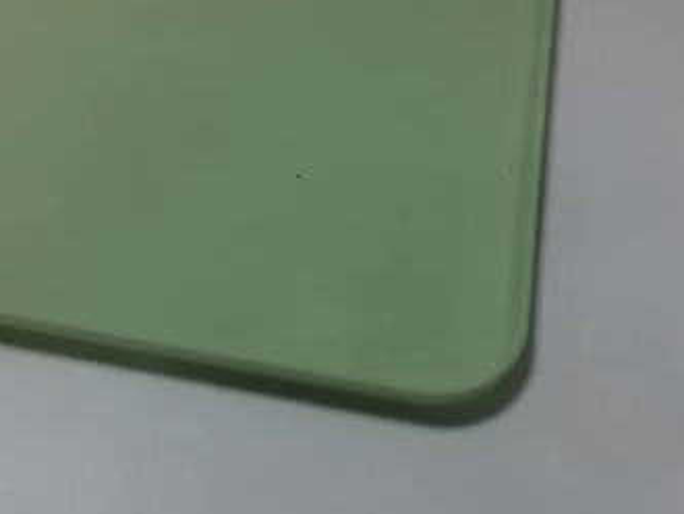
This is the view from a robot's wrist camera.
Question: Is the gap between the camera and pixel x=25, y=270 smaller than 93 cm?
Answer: yes

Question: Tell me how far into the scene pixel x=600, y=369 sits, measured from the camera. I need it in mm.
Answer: 409 mm

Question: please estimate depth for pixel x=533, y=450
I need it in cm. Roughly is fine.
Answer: 39 cm

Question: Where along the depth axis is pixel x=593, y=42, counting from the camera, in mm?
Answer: 495 mm

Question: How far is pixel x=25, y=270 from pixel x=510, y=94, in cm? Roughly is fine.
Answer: 19 cm

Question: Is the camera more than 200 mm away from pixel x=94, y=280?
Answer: yes

